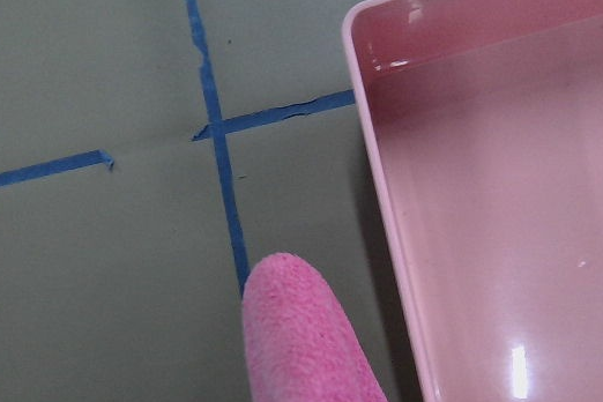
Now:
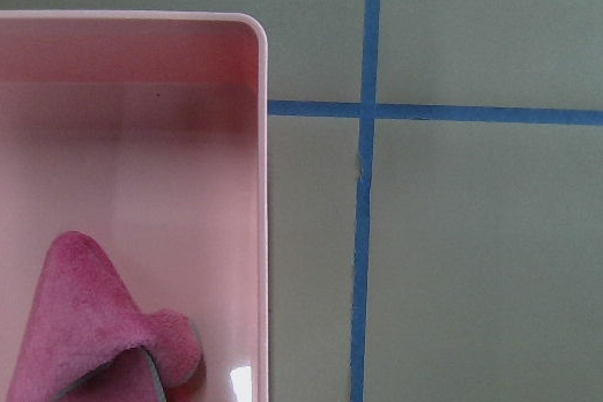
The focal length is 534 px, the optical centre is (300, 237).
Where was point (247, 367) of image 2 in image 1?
out of view
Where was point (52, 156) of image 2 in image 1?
[507, 117]
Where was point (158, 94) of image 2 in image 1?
out of view
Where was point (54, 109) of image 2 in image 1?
[500, 69]
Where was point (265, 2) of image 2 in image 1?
out of view
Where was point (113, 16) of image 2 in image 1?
out of view
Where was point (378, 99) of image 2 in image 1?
out of view
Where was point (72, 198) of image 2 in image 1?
[536, 154]
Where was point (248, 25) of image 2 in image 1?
out of view
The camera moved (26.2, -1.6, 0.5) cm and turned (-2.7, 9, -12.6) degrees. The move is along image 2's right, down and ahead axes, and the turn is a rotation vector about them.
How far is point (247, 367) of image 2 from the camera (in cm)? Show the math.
Same point in image 1: out of view, so can't triangulate
Depth by eye ≈ 37.1 cm
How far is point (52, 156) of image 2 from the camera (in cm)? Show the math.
Same point in image 1: (507, 117)
Lens distortion: small
Without the rotation = (507, 117) rotated by (2.7, -9, 12.6) degrees = (440, 135)
Shift in x = 440 - 52 = 388 px
Pixels from centre = 440 - 300 = 140 px
Depth = (focal length × move right - pixels from centre × move ahead) / shift = (534 × 26.2 - 140 × 0.5) / 388 = (13990.8 - 70) / 388 = 13920.8 / 388 = 35.9 cm
